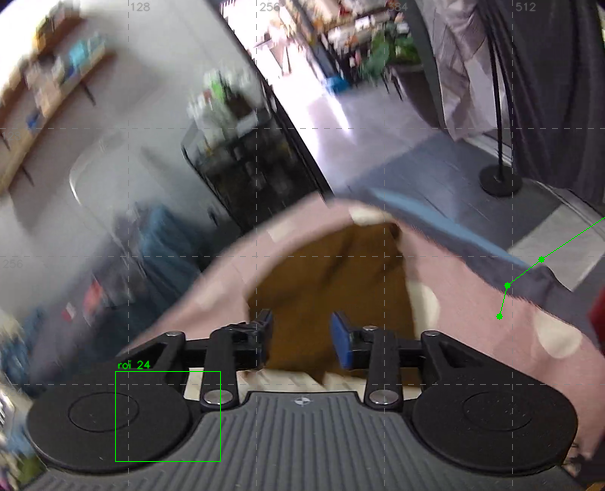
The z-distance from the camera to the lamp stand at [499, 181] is 112.1 cm.
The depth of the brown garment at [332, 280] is 30.7 cm.
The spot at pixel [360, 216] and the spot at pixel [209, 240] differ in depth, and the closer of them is the spot at pixel [360, 216].
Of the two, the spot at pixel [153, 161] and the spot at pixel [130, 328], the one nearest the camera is the spot at pixel [130, 328].
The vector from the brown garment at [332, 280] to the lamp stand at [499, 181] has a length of 128.4 cm.
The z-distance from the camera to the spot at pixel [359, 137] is 229.0 cm.
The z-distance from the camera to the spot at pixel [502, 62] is 68.1 cm.
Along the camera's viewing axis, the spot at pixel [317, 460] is 3.8 cm out.
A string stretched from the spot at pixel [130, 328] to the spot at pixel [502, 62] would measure 174.8 cm.
